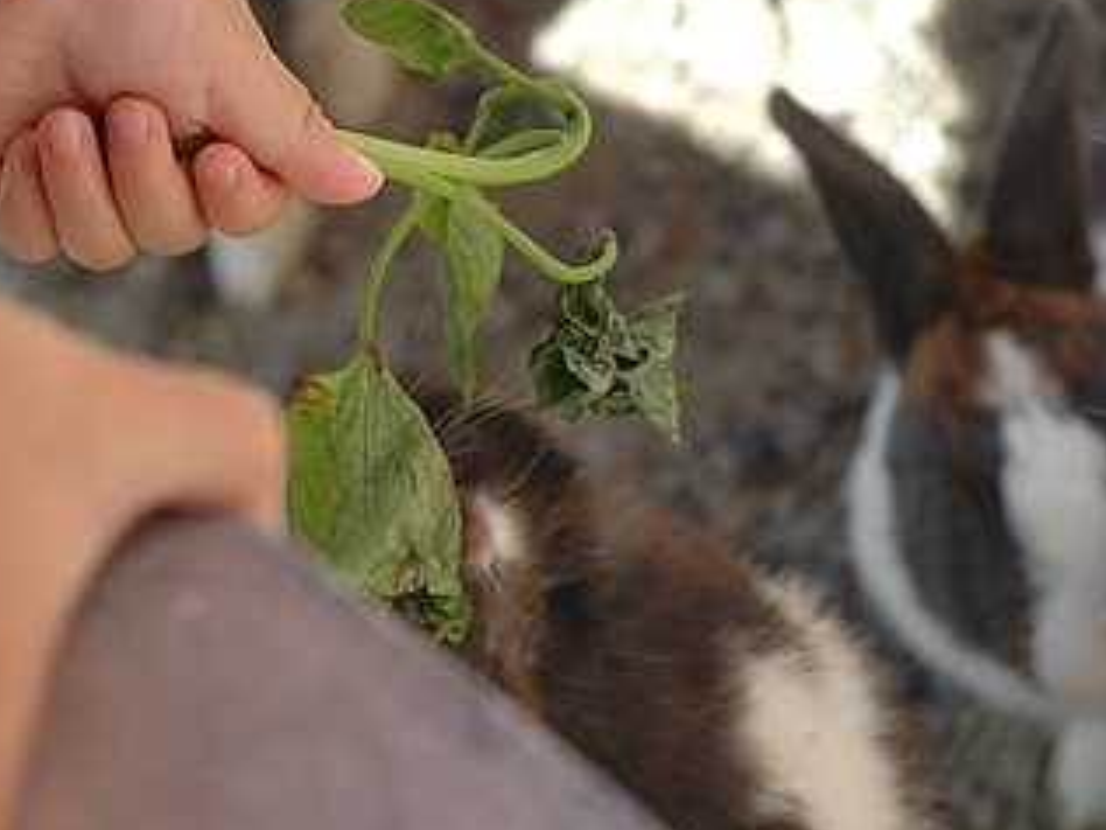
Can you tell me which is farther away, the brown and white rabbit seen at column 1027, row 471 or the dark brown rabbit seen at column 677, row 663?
the brown and white rabbit
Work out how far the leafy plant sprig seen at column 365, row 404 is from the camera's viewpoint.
0.629 metres
